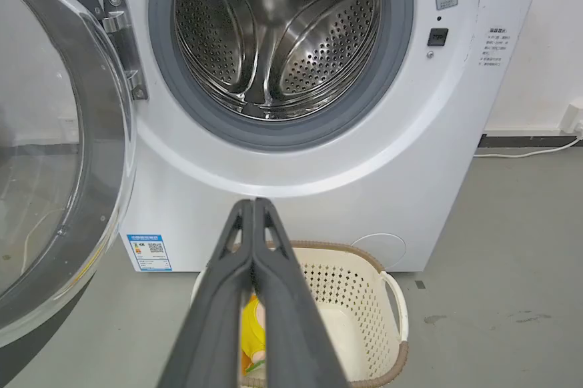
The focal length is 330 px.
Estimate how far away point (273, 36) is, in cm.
73.4
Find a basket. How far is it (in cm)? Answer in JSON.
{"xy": [346, 276], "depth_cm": 59.3}
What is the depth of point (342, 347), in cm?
57.2
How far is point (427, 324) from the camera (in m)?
0.613
